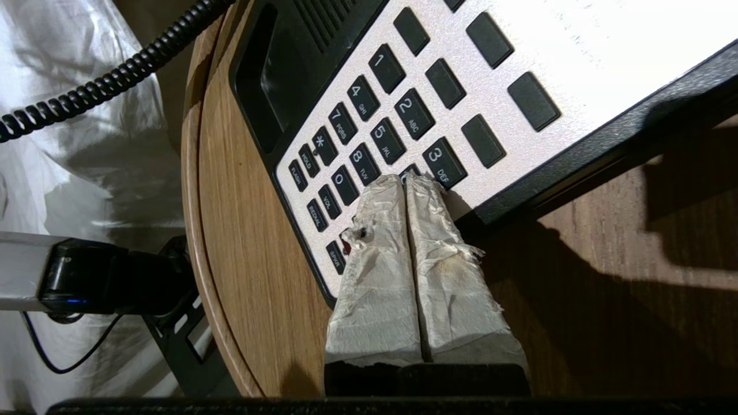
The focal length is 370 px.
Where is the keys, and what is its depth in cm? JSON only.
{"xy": [387, 138], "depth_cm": 13.5}
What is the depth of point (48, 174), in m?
0.594
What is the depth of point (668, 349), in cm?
12.0
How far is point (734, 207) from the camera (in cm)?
10.5
